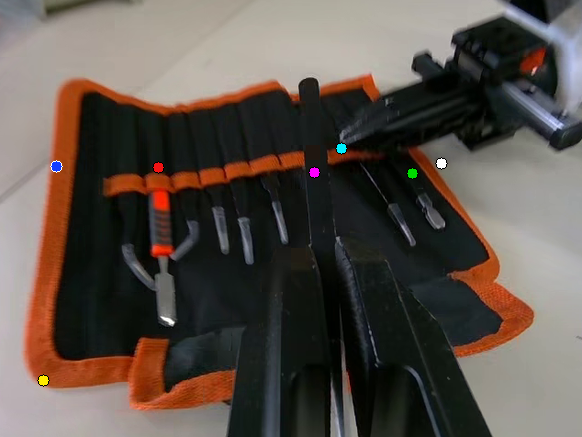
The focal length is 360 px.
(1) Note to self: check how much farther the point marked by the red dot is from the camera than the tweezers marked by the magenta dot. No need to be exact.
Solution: 3 inches
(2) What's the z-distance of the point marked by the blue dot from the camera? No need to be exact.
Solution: 7 inches
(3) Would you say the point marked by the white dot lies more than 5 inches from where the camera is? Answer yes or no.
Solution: yes
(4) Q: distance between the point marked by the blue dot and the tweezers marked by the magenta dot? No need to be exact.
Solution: 6 inches
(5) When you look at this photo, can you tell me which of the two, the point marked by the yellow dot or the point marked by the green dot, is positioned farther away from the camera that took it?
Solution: the point marked by the green dot
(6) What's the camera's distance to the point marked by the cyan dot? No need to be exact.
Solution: 8 inches
